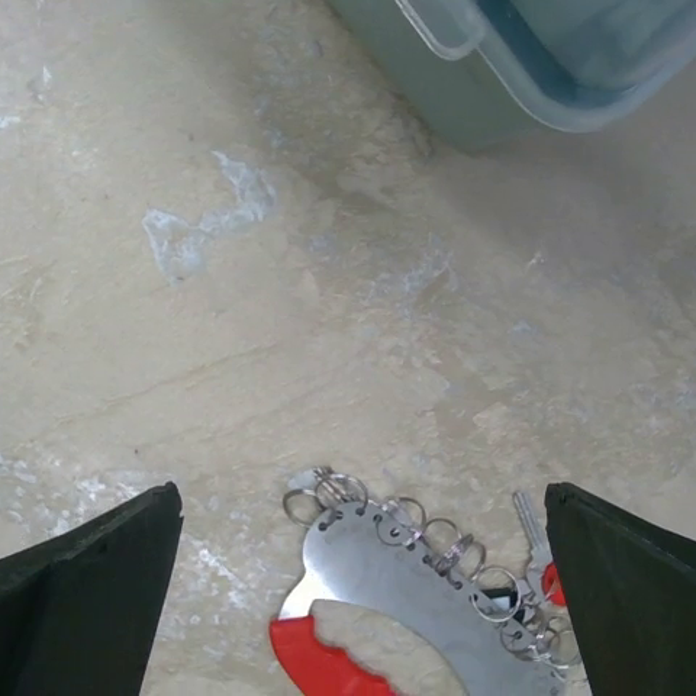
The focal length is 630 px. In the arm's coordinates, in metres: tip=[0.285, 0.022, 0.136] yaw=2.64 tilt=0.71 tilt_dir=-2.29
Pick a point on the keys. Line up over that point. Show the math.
Keys: at (529, 527)
Where the gripper would land: (311, 382)
Error right in the picture ≈ 0.102 m
Error up in the picture ≈ -0.072 m
Picture right, in the arm's axes = (cos(yaw), sin(yaw)) = (cos(2.64), sin(2.64)) = (-0.877, 0.481)
Picture up, in the arm's axes = (-sin(yaw), cos(yaw)) = (-0.481, -0.877)
Move = error right × picture right + error up × picture up = 0.102 × (-0.877, 0.481) + (-0.072) × (-0.481, -0.877) = (-0.055, 0.112) m
Target = tip + move = (0.285, 0.022) + (-0.055, 0.112) = (0.230, 0.134) m
Length of the move = √((-0.055)² + 0.112²) = 0.125 m
Lined up before moving (within 0.02 m)? 0.125 ≥ 0.02, so no
